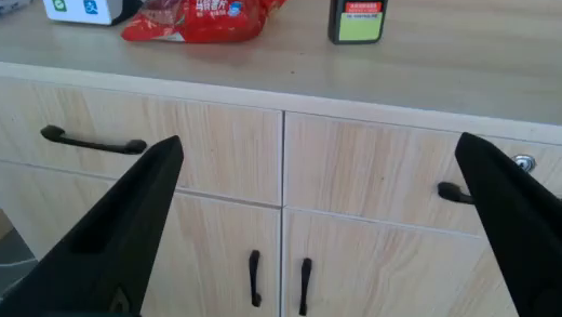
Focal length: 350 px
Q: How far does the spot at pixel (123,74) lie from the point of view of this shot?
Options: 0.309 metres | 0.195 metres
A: 0.309 metres
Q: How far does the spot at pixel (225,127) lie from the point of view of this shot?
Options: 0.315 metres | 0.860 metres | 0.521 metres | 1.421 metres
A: 0.315 metres
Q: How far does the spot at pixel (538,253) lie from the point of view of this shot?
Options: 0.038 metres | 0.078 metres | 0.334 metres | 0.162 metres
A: 0.078 metres
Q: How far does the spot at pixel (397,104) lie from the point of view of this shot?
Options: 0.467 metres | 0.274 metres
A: 0.274 metres
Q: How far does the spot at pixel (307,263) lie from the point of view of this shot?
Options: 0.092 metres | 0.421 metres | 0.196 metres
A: 0.421 metres
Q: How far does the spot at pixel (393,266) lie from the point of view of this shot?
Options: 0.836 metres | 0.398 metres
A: 0.398 metres
